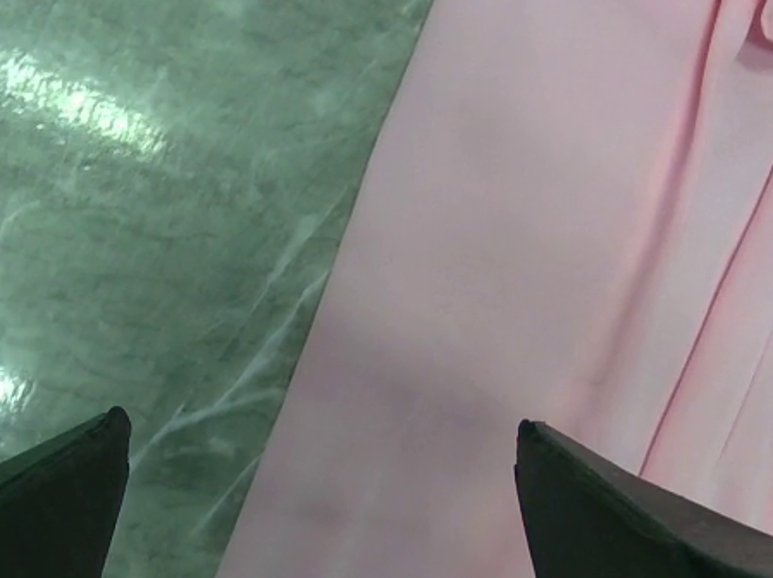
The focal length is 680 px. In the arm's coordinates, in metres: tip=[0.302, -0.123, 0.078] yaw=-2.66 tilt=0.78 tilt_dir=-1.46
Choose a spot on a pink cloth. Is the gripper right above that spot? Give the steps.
Pink cloth: pixel (622, 236)
Spot straight below the gripper: (256, 374)
Offset right in the picture ≈ 0.133 m
Offset up in the picture ≈ 0.045 m
Picture right, in the arm's axes = (cos(yaw), sin(yaw)) = (cos(-2.66), sin(-2.66)) = (-0.886, -0.463)
Picture up, in the arm's axes = (-sin(yaw), cos(yaw)) = (0.463, -0.886)
Move = offset right * picture right + offset up * picture up = 0.133 * (-0.886, -0.463) + 0.045 * (0.463, -0.886) = (-0.097, -0.101) m
New position = tip + move = (0.302, -0.123) + (-0.097, -0.101) = (0.205, -0.224) m
Length of the move = sqrt((-0.097)^2 + (-0.101)^2) = 0.140 m
Lined up (within 0.02 m)? 0.140 >= 0.02, so no
